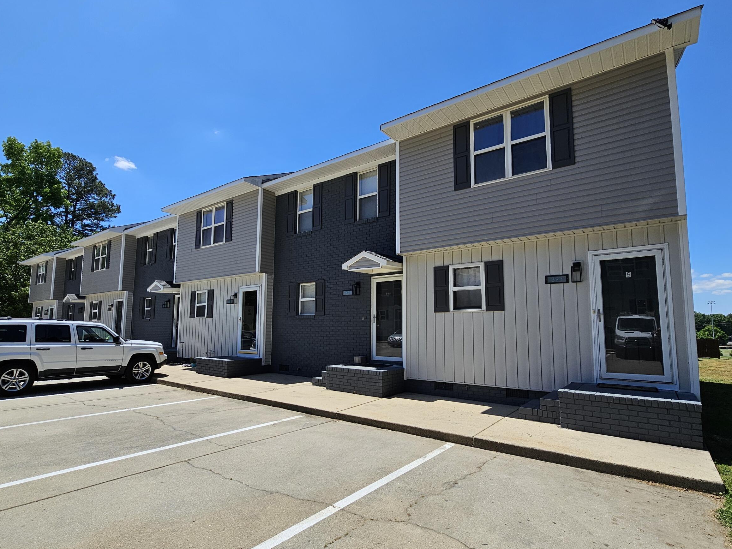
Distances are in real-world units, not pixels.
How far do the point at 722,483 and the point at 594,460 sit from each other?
106cm

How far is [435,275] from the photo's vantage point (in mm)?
8741

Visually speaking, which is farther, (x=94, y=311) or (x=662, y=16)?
(x=94, y=311)

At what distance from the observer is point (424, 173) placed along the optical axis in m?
8.96

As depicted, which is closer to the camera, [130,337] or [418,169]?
[418,169]

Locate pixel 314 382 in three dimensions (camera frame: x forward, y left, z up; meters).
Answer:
(9.83, 1.30, -2.72)

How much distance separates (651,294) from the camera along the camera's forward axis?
21.2 ft

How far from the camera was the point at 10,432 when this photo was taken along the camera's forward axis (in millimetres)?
5820

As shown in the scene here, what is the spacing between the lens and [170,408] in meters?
7.62

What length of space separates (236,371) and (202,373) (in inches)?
54.4

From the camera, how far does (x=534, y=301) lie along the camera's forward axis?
293 inches

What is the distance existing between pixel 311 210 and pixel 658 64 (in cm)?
863

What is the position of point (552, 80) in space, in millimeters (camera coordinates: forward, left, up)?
(7319, -3294, 3424)

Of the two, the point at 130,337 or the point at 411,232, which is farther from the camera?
the point at 130,337

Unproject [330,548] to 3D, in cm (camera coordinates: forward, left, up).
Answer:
(275, 26, -197)

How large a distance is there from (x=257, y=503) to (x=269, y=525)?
0.46m

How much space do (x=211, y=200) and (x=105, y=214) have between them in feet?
126

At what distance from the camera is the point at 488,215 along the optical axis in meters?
7.85

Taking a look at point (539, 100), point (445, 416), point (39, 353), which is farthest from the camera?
point (39, 353)

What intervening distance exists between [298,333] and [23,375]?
6.69 meters

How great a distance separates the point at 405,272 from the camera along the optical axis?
30.1ft

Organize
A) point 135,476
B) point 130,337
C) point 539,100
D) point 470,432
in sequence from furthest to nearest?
point 130,337 → point 539,100 → point 470,432 → point 135,476

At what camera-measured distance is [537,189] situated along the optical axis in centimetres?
738
